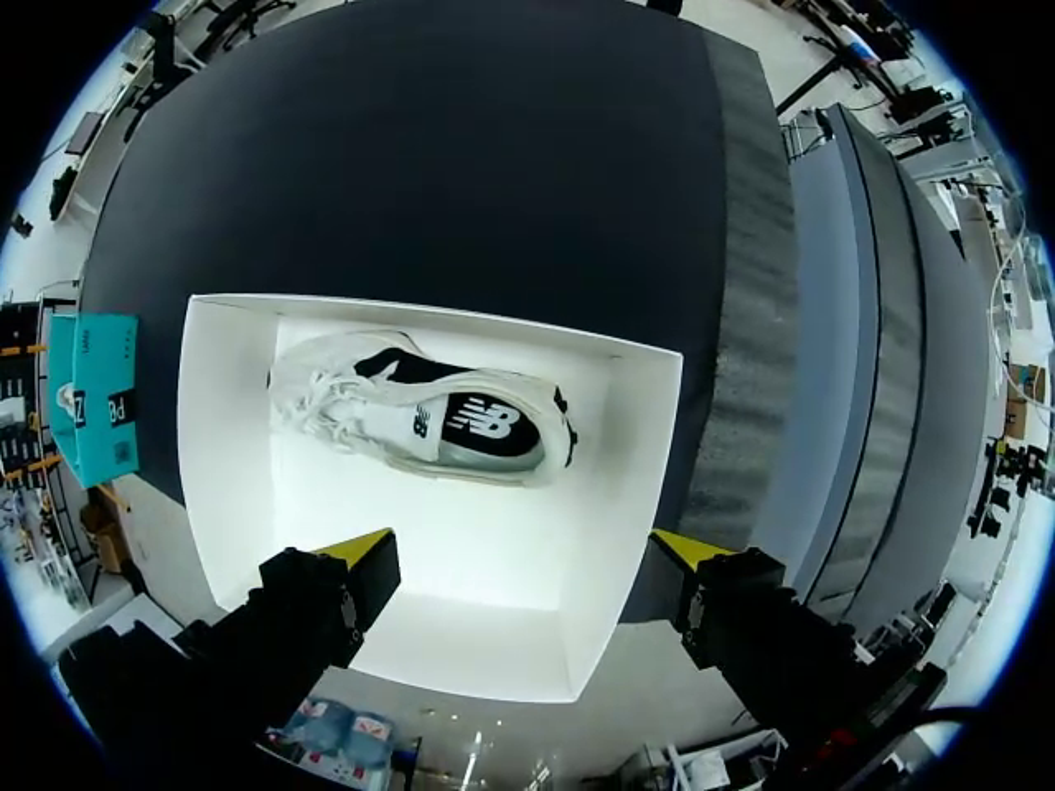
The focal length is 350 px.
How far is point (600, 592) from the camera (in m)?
0.252
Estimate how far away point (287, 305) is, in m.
0.229
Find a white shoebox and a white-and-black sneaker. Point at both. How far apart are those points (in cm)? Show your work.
White shoebox: pixel (231, 445), depth: about 25.9 cm
White-and-black sneaker: pixel (437, 414), depth: about 24.7 cm
Offset across the image: about 23.7 cm
Depth offset = 25.9 - 24.7 = 1.2 cm
Total distance = sqrt(offset across the image^2 + depth offset^2) = sqrt(23.7^2 + 1.2^2) = 23.7 cm
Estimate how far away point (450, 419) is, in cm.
29.2
